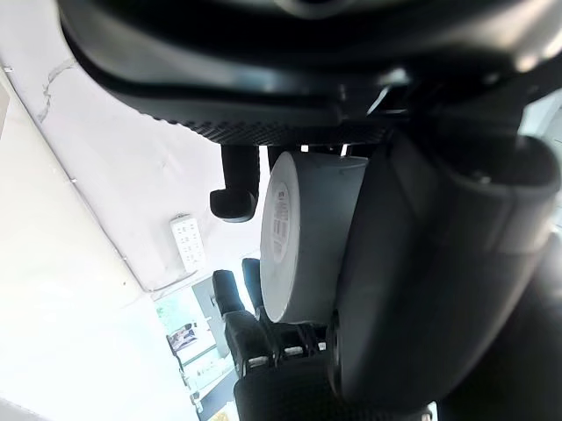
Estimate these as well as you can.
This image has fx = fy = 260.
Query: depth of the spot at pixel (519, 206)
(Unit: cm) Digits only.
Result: 4.4
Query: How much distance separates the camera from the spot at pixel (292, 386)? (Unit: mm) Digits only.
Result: 130
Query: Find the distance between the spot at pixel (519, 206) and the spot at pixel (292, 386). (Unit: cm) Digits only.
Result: 12.6
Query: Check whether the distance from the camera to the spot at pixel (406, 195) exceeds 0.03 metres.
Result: Yep.
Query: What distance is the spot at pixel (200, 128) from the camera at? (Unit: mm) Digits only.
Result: 70
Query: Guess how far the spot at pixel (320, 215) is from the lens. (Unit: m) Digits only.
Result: 0.080
